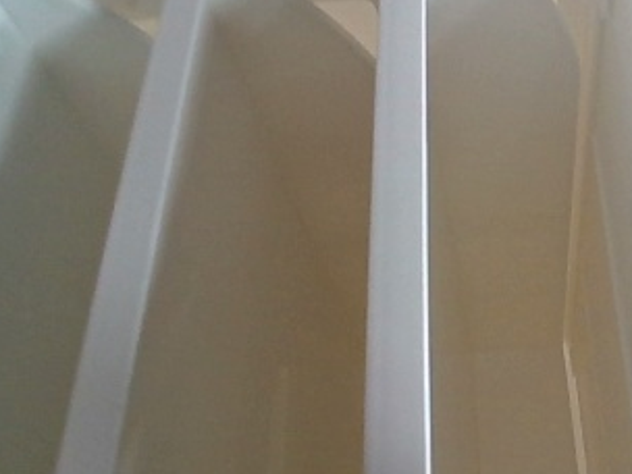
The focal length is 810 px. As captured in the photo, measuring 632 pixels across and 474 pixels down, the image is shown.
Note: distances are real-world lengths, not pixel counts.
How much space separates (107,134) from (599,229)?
18.0 cm

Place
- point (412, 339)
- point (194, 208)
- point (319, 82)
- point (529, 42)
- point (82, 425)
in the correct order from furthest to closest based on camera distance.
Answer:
point (319, 82) → point (529, 42) → point (194, 208) → point (82, 425) → point (412, 339)

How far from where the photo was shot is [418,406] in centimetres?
15.5

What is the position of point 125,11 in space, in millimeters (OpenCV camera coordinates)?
(-61, -74, 276)

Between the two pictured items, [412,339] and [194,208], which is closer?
[412,339]

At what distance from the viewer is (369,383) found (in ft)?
0.53

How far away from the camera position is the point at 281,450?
0.27 m

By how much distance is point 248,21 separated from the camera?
0.26 metres

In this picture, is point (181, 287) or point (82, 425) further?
point (181, 287)

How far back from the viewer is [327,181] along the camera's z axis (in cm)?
31.3

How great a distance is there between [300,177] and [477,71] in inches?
3.16

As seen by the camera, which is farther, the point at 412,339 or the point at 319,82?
the point at 319,82

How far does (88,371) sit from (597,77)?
179 mm

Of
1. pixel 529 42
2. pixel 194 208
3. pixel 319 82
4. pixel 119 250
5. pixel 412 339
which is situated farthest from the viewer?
pixel 319 82

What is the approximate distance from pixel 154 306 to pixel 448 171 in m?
0.14

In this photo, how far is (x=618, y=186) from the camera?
0.23 metres

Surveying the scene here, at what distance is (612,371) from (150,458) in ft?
0.53

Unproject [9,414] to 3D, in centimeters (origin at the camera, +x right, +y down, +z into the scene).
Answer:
(-8.8, 5.2, 25.4)

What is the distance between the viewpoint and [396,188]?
18.2 cm

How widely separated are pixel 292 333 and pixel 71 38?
123 mm

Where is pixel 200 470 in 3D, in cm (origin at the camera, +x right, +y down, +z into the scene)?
(-2.9, 6.0, 21.4)

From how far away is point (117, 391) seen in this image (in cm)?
18.5

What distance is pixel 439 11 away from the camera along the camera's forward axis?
0.25 meters
